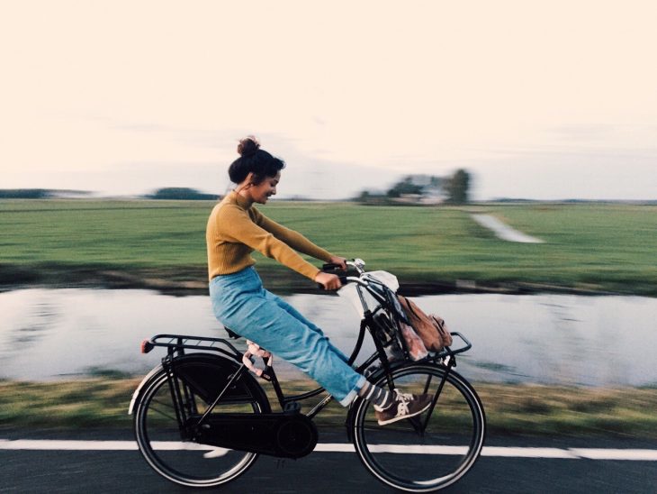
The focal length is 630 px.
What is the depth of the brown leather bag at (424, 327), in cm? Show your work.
Edges: (401, 295), (438, 351)
Physical size ≈ 30.7 cm
Apparent size = sqrt((438 - 401)^2 + (351 - 295)^2) = 67 px
Distance from the camera = focal length * physical size / apparent size = 630 * 30.7 / 67 = 288.7 cm
